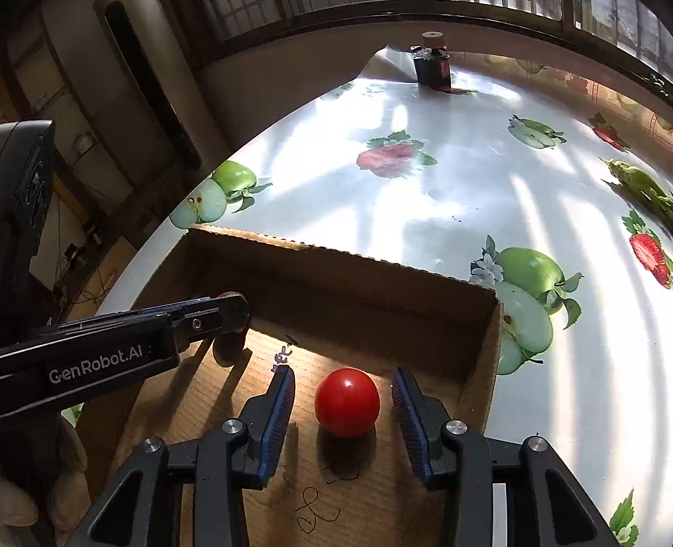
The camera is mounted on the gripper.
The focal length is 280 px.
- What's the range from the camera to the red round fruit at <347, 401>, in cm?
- 9.9 cm
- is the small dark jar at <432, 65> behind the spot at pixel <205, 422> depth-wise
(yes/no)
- yes
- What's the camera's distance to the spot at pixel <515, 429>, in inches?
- 3.9 in
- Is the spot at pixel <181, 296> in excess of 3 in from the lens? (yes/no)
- yes
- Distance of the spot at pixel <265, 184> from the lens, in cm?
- 25.4 cm
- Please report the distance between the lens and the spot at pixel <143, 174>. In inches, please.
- 54.7 in
